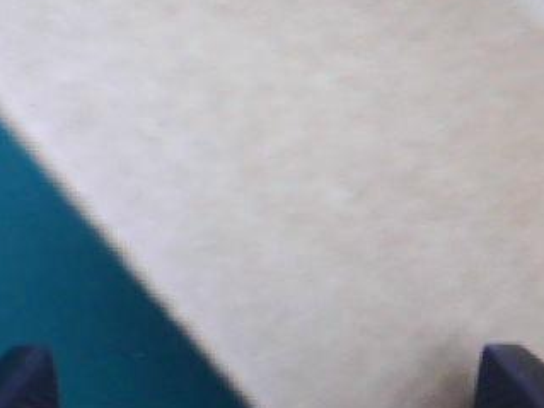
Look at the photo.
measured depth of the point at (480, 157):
143 mm.
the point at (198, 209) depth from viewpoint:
116 mm.
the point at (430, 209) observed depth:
134 mm.
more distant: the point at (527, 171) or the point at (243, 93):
The point at (527, 171).
